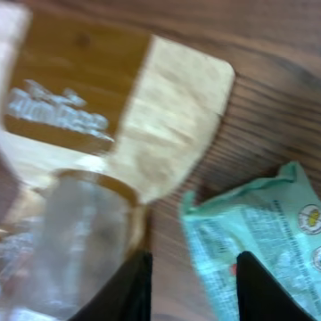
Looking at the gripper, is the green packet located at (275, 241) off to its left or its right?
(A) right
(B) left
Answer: A
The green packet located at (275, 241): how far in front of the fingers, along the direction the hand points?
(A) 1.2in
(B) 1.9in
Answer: A
